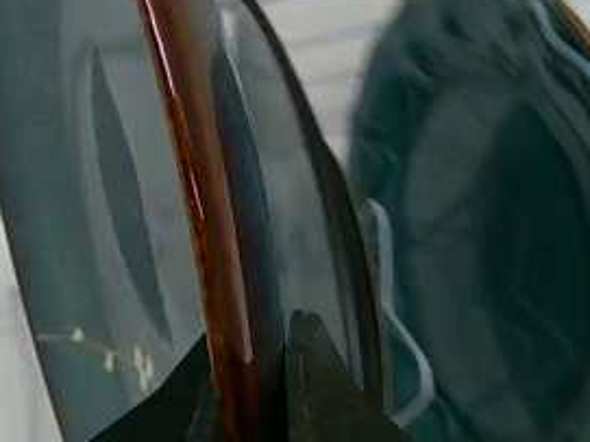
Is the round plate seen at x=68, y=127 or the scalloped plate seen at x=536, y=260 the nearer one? The round plate.
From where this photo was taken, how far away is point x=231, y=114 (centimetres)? 11.0 cm or so.
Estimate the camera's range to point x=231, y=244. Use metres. It's about 0.105 m away.
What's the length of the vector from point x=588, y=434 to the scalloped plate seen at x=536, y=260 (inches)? That's roughly 2.5 in.
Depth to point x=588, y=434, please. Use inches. Around 9.7 in.
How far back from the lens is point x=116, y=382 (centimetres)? I'd say 24.4 cm.
